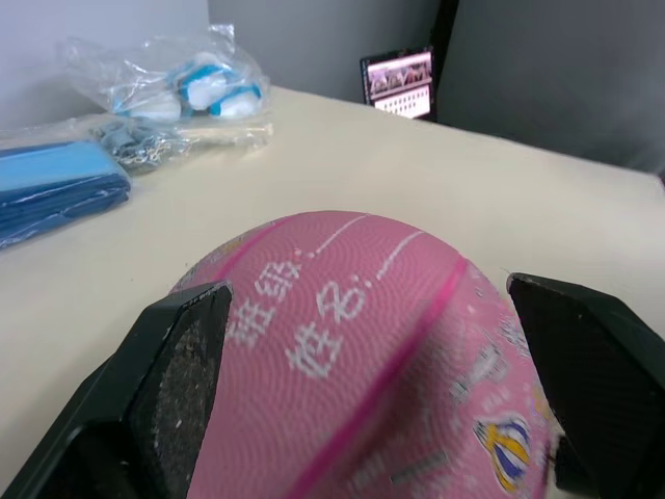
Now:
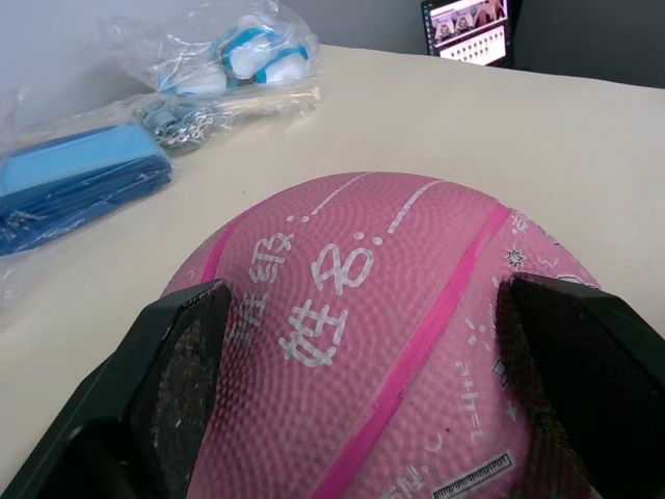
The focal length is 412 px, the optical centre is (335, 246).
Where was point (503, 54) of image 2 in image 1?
[428, 110]
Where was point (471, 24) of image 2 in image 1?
[401, 82]
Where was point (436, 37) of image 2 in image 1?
[372, 90]
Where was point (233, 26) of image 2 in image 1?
[190, 60]
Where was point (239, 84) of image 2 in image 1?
[193, 114]
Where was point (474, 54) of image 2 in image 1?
[403, 107]
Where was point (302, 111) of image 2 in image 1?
[256, 144]
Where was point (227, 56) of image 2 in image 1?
[184, 87]
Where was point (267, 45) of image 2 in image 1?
[224, 81]
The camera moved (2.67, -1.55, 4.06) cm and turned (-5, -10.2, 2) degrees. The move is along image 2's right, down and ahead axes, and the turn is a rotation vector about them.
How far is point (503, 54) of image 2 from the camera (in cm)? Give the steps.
In image 1: (428, 110)
Lens distortion: small
With the camera's turn undone = (428, 110) rotated by (5, 10.2, -2) degrees = (508, 54)
Shift in x = 508 - 503 = 5 px, too small to triangulate
Depth ≈ 103.0 cm
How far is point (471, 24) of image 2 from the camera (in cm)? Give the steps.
In image 1: (401, 82)
Lens distortion: small
With the camera's turn undone = (401, 82) rotated by (5, 10.2, -2) degrees = (477, 26)
Shift in x = 477 - 471 = 6 px, too small to triangulate
Depth ≈ 93.4 cm
